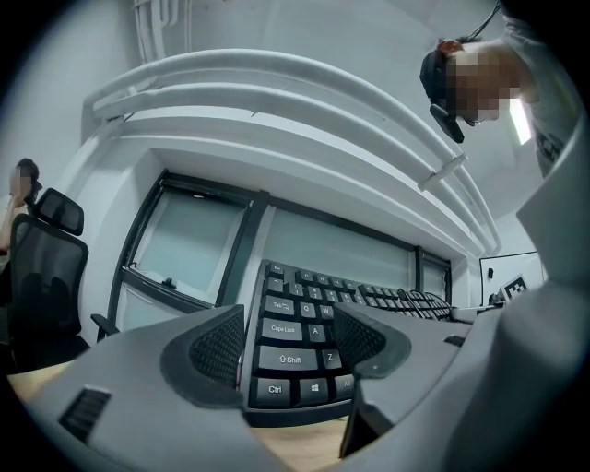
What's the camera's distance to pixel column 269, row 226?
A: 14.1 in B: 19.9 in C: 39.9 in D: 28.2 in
C

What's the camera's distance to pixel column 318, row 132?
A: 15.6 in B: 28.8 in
B

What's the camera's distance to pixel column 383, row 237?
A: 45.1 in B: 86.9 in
A

